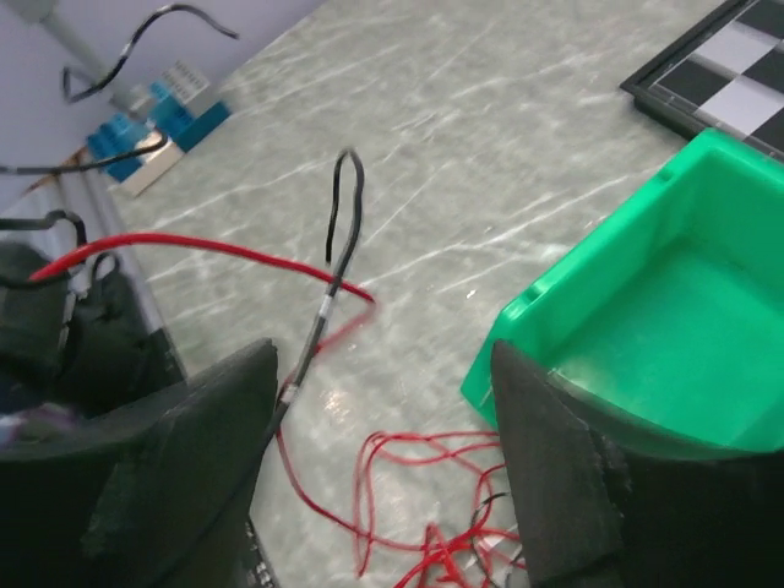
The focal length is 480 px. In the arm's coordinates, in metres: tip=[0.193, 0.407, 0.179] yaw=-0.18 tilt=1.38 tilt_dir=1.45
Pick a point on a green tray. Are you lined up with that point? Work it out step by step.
Green tray: pixel (654, 324)
Going straight down, the gripper lands at: (479, 445)
Offset right in the picture ≈ 0.109 m
Offset up in the picture ≈ 0.061 m
Picture right, in the arm's axes = (cos(yaw), sin(yaw)) = (cos(-0.18), sin(-0.18)) = (0.984, -0.179)
Picture up, in the arm's axes = (-sin(yaw), cos(yaw)) = (0.179, 0.984)
Move = offset right × picture right + offset up × picture up = 0.109 × (0.984, -0.179) + 0.061 × (0.179, 0.984) = (0.118, 0.041) m
Goal = tip + move = (0.193, 0.407) + (0.118, 0.041) = (0.311, 0.448) m
Length of the move = √(0.118² + 0.041²) = 0.125 m
Lined up (within 0.02 m)? 0.125 ≥ 0.02, so no
